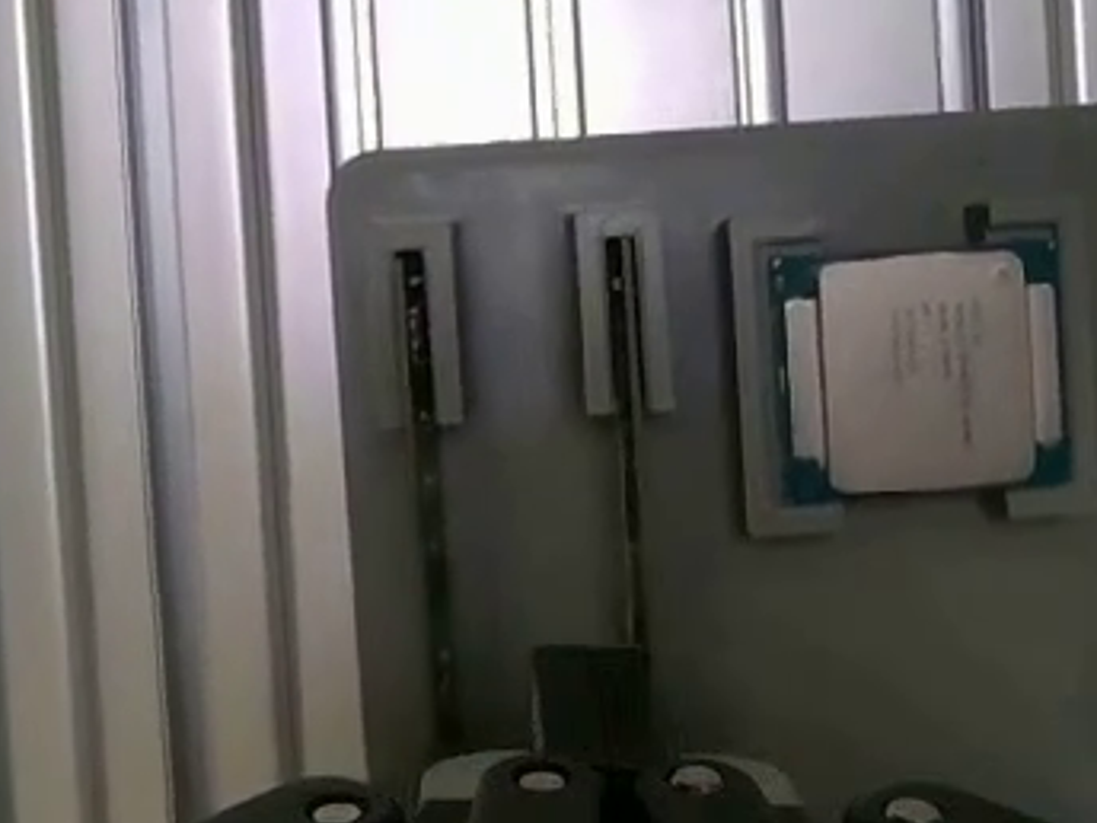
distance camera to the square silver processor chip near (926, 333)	0.22 m
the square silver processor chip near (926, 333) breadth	0.04 m
